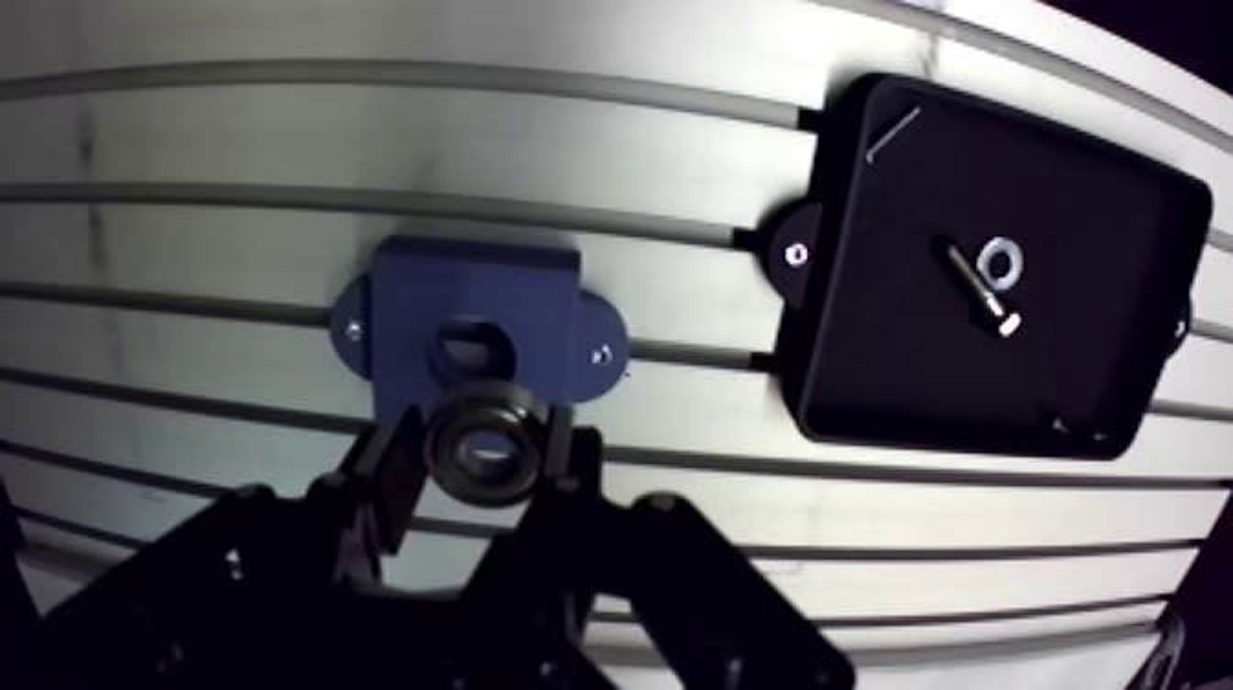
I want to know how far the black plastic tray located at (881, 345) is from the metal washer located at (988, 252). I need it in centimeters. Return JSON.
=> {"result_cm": 6.1}
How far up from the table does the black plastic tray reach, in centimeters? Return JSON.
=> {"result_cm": 2.1}
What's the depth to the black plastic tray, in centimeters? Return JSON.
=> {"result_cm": 28.1}
